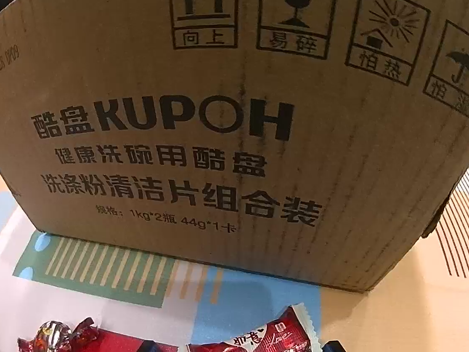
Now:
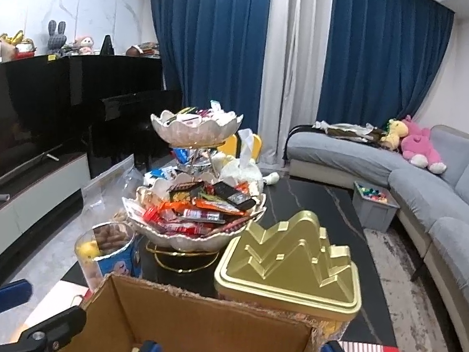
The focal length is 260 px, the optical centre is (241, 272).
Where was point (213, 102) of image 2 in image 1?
out of view
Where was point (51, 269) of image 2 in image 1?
hidden
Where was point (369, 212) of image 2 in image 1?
hidden
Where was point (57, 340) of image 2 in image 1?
on the gripper
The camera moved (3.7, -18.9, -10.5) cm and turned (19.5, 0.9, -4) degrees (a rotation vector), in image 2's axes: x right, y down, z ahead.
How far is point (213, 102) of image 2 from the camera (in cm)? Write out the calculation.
Same point in image 1: out of view, so can't triangulate
Depth by eye: about 55.5 cm
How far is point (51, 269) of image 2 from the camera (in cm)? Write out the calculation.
Same point in image 1: hidden, so can't triangulate
Depth by eye: about 107.0 cm
